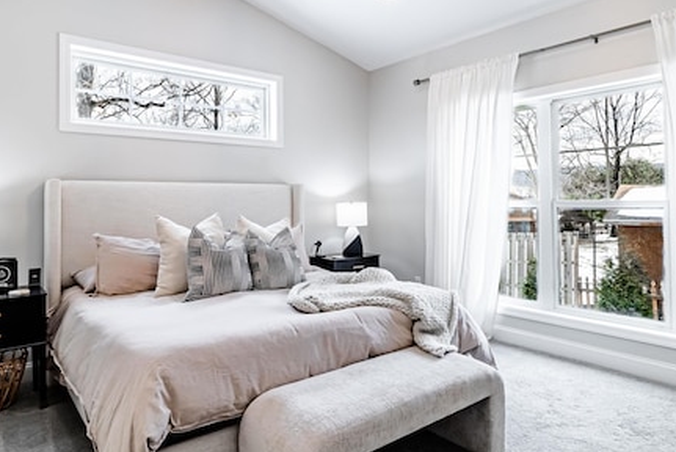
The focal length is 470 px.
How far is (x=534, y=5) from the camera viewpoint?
3.52 metres

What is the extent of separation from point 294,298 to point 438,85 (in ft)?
8.82

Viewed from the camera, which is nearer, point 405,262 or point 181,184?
point 181,184

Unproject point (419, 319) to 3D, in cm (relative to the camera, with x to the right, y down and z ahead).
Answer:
(41, 47, 241)

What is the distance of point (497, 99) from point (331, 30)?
171 centimetres

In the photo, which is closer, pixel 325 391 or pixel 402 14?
pixel 325 391

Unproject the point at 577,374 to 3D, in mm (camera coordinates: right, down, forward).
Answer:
(1629, 1001, 3264)

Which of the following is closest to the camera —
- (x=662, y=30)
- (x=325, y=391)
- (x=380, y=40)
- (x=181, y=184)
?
(x=325, y=391)

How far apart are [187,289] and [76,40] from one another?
1.98 meters

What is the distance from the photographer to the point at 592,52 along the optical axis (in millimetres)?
3342

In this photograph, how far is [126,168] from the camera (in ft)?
11.6

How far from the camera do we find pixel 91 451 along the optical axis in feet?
7.48

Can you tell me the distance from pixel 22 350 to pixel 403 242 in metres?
3.25

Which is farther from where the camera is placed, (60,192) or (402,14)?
(402,14)

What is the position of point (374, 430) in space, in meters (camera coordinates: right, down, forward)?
(0.13, 0.73, 1.73)

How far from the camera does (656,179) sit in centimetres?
324

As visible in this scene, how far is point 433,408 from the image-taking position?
1.92 meters

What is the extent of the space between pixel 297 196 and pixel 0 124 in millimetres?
2257

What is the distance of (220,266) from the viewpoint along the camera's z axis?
282 centimetres

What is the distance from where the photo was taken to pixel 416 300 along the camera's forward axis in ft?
8.01

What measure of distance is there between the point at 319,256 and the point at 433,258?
3.55 ft

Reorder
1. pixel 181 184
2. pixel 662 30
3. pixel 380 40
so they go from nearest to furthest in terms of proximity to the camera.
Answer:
pixel 662 30 → pixel 181 184 → pixel 380 40

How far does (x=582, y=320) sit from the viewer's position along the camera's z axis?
3.52 m
